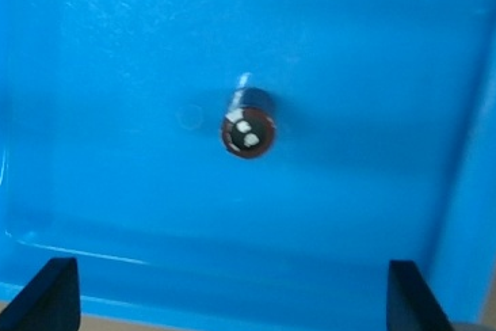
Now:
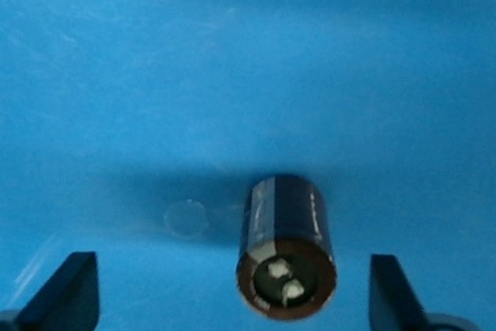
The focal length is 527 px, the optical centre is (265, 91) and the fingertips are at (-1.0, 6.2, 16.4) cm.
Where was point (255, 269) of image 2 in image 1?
[230, 127]
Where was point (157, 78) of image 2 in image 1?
[176, 28]
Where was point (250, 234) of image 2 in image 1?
[228, 111]
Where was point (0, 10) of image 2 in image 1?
out of view
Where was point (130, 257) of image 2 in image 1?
[155, 138]
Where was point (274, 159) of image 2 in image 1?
[245, 78]
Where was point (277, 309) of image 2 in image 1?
[242, 151]
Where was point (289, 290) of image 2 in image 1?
[248, 139]
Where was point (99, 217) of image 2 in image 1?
[138, 115]
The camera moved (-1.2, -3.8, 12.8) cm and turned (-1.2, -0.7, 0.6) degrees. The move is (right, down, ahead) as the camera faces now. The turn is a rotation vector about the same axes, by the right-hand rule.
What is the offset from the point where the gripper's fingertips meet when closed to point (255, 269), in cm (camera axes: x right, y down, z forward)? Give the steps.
Same point in image 1: (230, 127)
Lens distortion: small
Without the rotation = (230, 127) rotated by (1.2, 0.7, -0.6) degrees = (237, 116)
Disparity in y = 116 - 269 = -153 px
Pixels from centre = 116 - 91 = 25 px
Depth = (focal length · move down - pixels from centre · move ahead) / disparity = (527 · (-3.8) - 25 · 12.8) / (-153) = (-2002.6 - 320) / (-153) = -2322.6 / (-153) = 15.2 cm
Right of the camera = (x - centre x) · depth / focal length = (255 - 265) · 15.2 / 527 = -0.3 cm
Down from the camera = (y - centre y) · depth / focal length = (269 - 91) · 15.2 / 527 = 5.1 cm
From the fingertips = (right, down, depth) - fingertips = (-0.3, 5.1, 15.2) - (-1.0, 6.2, 16.4) = (0.7, -1.1, -1.2) cm
Between the fingers? maybe
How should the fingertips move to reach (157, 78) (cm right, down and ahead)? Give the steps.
Same point in image 1: (176, 28)
Lens distortion: small
Without the rotation = (176, 28) rotated by (1.2, 0.7, -0.6) degrees = (182, 18)
Disparity in y = 18 - 78 = -60 px
Pixels from centre = 18 - 91 = -73 px
Depth = (focal length · move down - pixels from centre · move ahead) / disparity = (527 · (-3.8) - (-73) · 12.8) / (-60) = (-2002.6 - (-934.4)) / (-60) = -1068.2 / (-60) = 17.8 cm
Right of the camera = (x - centre x) · depth / focal length = (157 - 265) · 17.8 / 527 = -3.6 cm
Down from the camera = (y - centre y) · depth / focal length = (78 - 91) · 17.8 / 527 = -0.4 cm
From the fingertips = (right, down, depth) - fingertips = (-3.6, -0.4, 17.8) - (-1.0, 6.2, 16.4) = (-2.6, -6.6, 1.4) cm
Between the fingers? no
